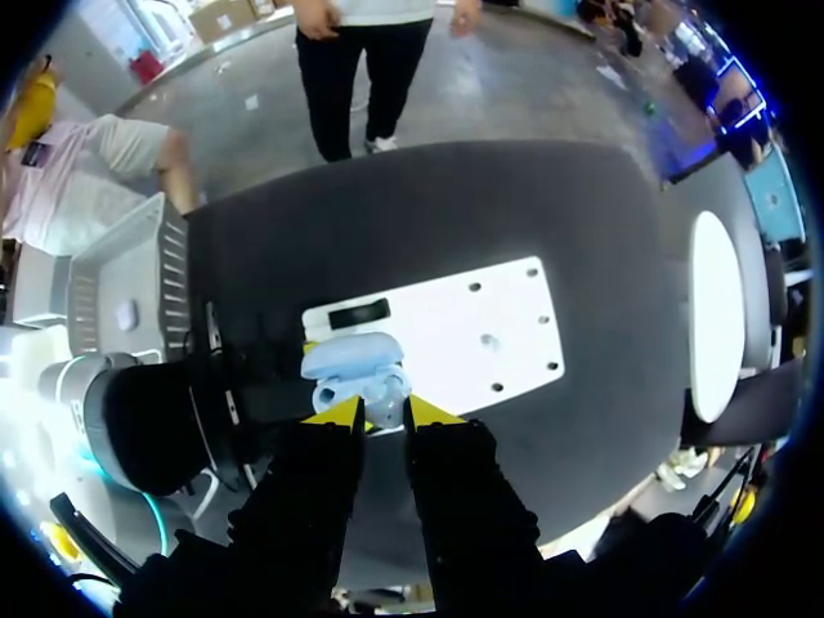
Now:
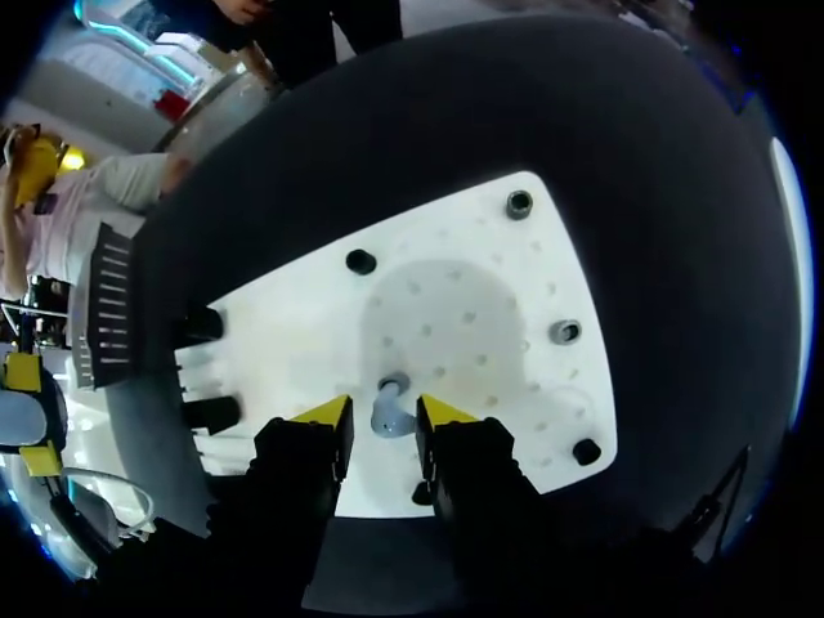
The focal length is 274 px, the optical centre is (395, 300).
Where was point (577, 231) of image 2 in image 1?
[554, 284]
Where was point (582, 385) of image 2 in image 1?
[554, 341]
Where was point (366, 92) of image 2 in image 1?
[467, 184]
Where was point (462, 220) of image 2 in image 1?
[516, 276]
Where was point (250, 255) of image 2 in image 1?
[400, 270]
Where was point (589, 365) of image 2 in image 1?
[556, 333]
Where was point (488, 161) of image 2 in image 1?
[525, 249]
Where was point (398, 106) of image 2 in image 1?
[487, 203]
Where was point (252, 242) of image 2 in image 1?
[402, 262]
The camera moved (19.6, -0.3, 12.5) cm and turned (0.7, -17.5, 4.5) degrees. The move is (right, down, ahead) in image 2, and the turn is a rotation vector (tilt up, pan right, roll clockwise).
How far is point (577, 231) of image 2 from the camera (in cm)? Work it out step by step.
Same point in image 1: (554, 284)
Lens distortion: too large to triangulate
Depth by eye ≈ 10.9 cm
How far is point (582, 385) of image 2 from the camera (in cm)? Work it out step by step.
Same point in image 1: (554, 341)
Lens distortion: too large to triangulate
Depth by eye ≈ 9.7 cm
